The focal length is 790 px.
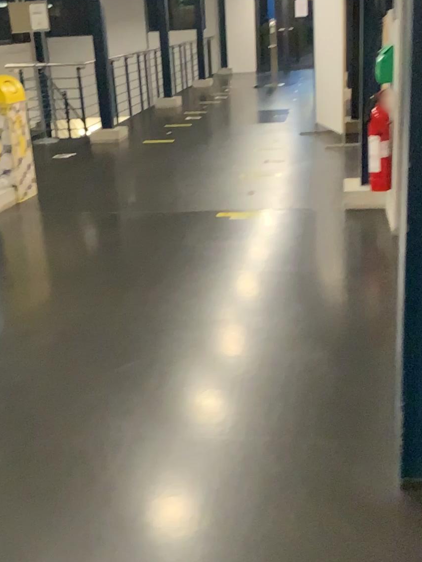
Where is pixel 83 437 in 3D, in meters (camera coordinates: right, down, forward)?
(-0.47, 0.57, 2.90)

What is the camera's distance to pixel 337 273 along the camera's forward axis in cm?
452

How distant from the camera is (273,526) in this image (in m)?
2.33

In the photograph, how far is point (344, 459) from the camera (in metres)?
2.66

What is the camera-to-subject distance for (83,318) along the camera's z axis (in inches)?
160

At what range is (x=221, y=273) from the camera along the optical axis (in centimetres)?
461

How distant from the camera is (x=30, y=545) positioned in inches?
90.9

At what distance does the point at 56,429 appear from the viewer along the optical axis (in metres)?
2.96

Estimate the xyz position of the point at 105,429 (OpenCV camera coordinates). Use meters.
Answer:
(-0.39, 0.55, 2.95)

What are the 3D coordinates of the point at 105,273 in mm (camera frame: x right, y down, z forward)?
(-625, -46, 4708)

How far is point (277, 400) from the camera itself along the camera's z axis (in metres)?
3.10

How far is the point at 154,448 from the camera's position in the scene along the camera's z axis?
2.80 metres
